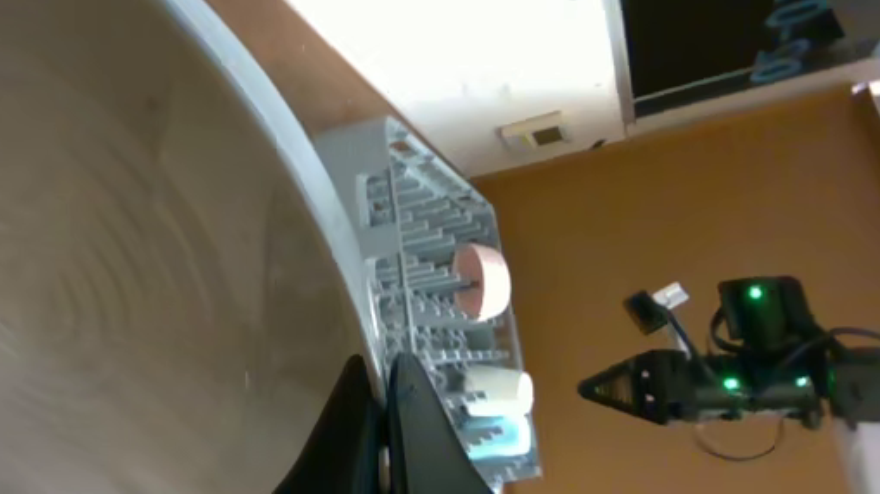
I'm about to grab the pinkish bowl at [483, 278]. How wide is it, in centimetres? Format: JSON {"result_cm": 7.1}
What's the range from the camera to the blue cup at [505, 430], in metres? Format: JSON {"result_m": 0.815}
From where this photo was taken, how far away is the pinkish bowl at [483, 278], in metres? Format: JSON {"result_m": 0.785}
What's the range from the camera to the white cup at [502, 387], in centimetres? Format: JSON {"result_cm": 79.5}
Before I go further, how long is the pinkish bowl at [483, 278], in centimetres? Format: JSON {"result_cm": 10.4}
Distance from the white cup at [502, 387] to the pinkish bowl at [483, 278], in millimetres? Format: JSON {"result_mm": 160}
